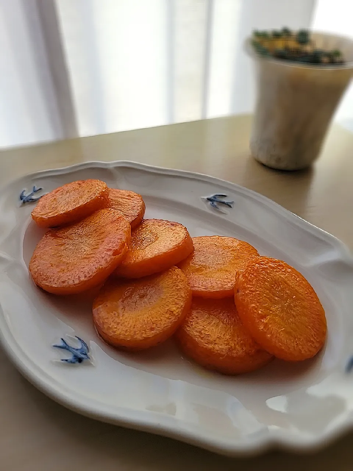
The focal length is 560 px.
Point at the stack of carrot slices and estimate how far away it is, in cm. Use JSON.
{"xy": [172, 283], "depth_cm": 21.3}
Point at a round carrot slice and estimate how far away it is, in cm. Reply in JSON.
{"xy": [80, 253], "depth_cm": 22.3}
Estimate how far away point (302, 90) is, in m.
0.275
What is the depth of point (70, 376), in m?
0.187
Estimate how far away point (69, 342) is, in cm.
19.9
